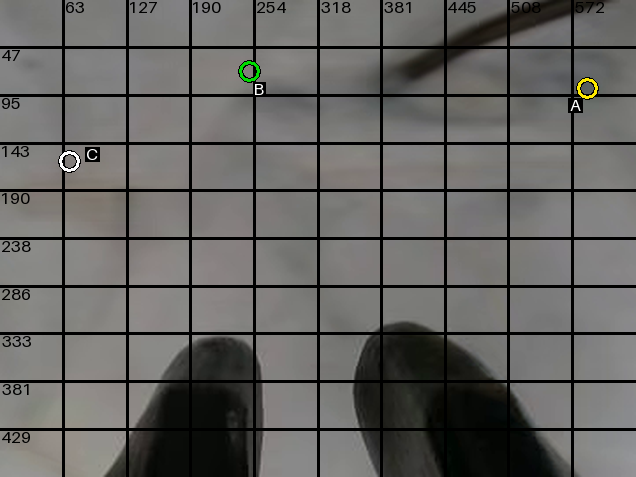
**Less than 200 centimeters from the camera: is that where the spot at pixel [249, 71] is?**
Yes.

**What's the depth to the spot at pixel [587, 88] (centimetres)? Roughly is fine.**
85

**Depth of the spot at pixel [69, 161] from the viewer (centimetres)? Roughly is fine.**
80

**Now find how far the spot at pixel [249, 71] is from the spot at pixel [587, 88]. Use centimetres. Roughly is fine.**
38

